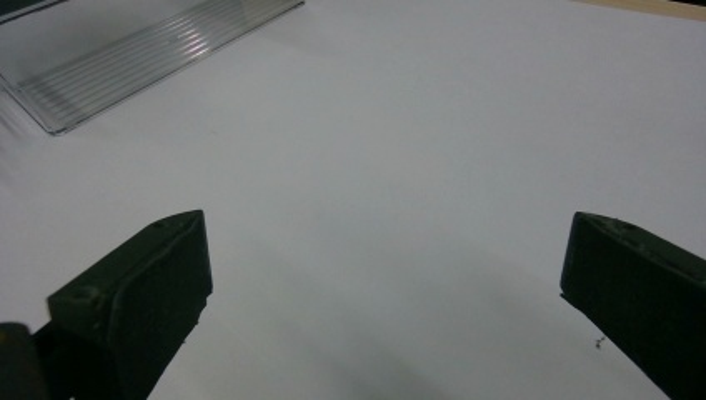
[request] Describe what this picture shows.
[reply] Two dark gripper jaws are held open over a mostly empty white surface, with part of a clear ridged plastic item at the top left.
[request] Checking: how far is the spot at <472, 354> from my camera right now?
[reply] ~14.2 centimetres
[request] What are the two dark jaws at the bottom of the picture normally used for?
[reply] They are used to grip and hold objects.
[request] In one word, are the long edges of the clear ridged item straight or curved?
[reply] Straight
